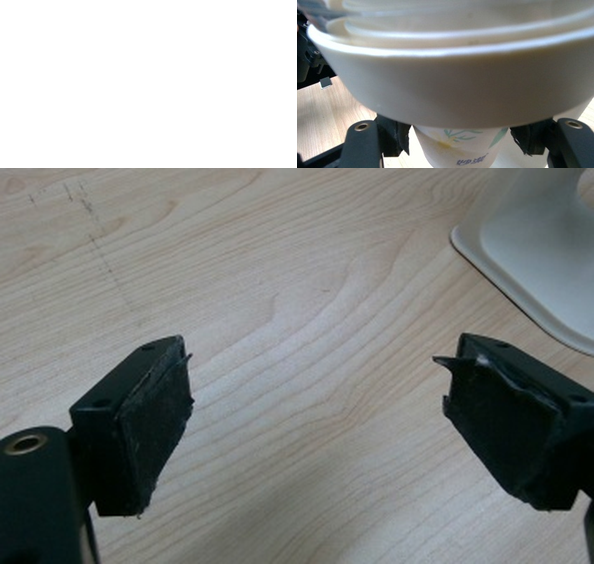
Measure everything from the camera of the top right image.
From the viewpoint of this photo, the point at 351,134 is 2.4 in away.
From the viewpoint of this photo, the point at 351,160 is 2.0 in away.
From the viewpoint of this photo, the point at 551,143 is 2.7 in away.
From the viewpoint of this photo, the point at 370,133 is 2.4 in away.
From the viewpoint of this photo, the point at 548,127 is 2.7 in away.
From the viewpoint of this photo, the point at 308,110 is 11.5 in away.
